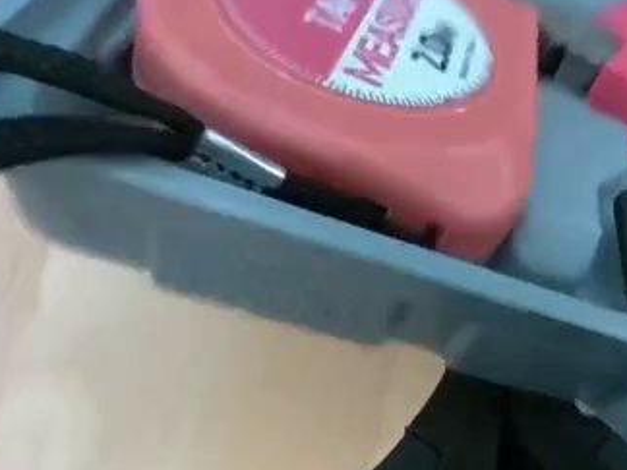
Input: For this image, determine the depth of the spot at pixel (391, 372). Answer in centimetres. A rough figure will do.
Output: 16
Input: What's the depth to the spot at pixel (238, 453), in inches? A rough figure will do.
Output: 6
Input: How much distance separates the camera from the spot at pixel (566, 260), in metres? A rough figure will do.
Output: 0.08
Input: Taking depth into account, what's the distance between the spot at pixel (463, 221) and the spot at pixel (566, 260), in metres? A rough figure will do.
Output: 0.02
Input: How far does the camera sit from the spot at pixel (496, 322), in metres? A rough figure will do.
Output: 0.07
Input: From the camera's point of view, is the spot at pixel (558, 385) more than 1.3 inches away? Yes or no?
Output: yes
